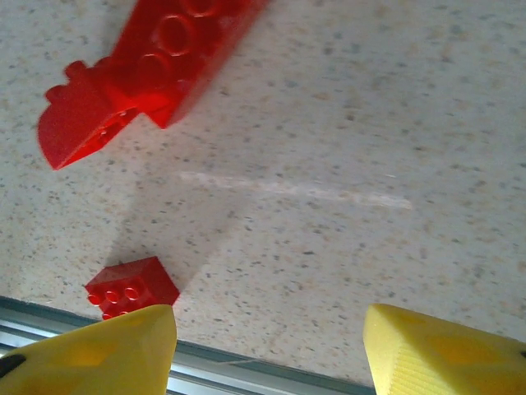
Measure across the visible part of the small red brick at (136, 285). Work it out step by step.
Real size ≈ 5.1 cm
Edges: (87, 296), (170, 279)
Size in the image = √((170 - 87)² + (296 - 279)²) = 85 px
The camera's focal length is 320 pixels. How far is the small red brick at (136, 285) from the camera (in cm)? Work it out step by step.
Distance from the camera = focal length × real size / size in the image = 320 × 5.1 / 85 = 19.2 cm
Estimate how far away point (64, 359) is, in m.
0.066
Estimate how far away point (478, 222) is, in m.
0.138
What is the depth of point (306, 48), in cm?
12.3
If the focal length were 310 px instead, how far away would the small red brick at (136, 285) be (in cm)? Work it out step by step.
Distance from the camera = focal length × real size / size in the image = 310 × 5.1 / 85 = 18.6 cm
